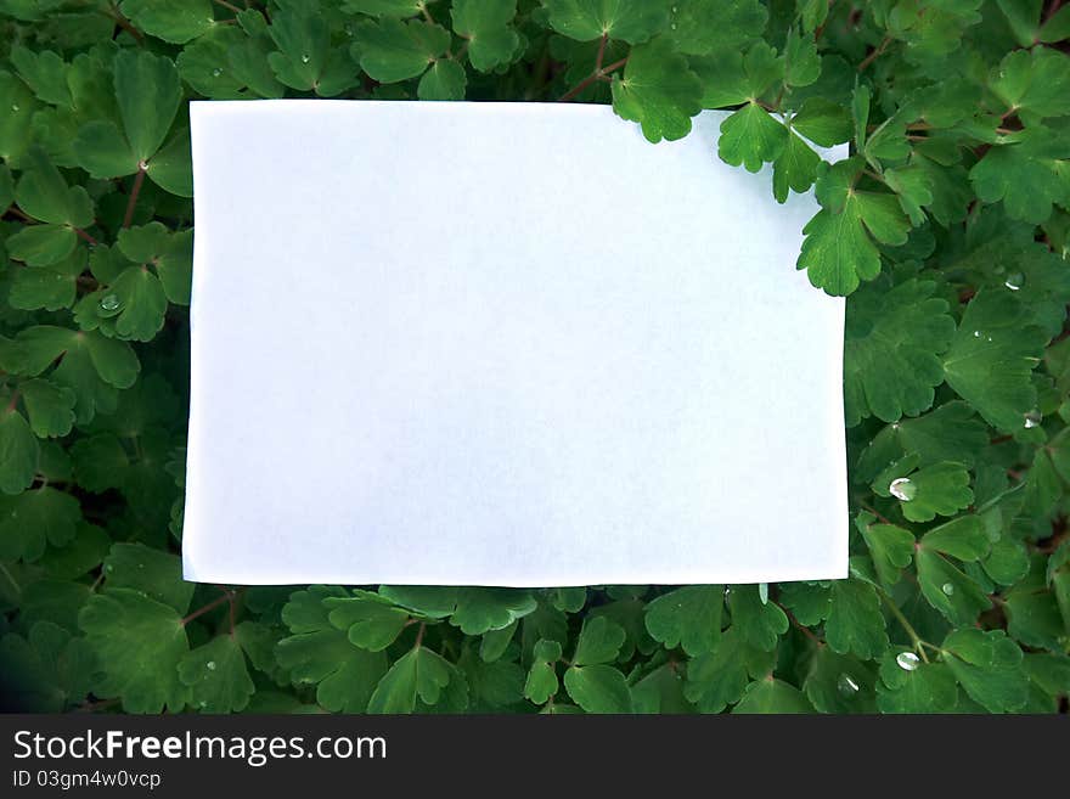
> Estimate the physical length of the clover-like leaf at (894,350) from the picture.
around 37 mm
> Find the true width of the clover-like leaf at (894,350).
around 26 mm
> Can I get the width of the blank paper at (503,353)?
around 168 mm
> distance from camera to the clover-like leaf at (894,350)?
around 360 mm
